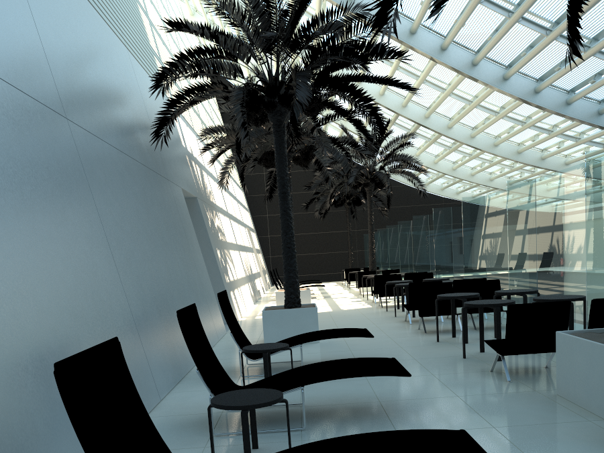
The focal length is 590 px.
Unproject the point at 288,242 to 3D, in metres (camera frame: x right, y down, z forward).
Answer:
(-0.26, 0.31, 10.98)

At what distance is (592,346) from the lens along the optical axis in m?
4.98

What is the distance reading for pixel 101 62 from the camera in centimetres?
928

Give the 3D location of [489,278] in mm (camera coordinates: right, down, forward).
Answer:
(4196, 1163, 13051)

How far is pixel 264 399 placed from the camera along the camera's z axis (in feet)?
13.7

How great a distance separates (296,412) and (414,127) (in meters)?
21.0

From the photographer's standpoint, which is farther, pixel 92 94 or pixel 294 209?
pixel 294 209

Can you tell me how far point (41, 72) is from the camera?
639 cm

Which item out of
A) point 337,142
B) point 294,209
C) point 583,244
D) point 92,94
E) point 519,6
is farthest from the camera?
point 294,209

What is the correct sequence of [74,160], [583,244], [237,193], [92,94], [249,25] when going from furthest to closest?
1. [237,193]
2. [249,25]
3. [583,244]
4. [92,94]
5. [74,160]

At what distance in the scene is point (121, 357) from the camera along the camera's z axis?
11.0 ft

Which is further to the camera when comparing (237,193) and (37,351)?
(237,193)

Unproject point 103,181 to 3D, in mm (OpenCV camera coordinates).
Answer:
(-2387, -521, 7256)

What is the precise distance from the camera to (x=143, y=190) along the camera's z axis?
928cm

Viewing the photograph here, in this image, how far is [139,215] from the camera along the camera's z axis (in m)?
8.51

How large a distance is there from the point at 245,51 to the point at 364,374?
6.97 meters

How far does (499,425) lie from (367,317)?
926 centimetres

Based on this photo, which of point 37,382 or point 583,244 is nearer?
point 37,382

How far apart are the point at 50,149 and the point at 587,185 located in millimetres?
6329

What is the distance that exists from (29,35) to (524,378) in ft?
21.1

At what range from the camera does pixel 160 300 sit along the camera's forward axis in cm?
806

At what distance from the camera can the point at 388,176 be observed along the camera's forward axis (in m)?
22.6

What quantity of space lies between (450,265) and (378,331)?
18.1 ft
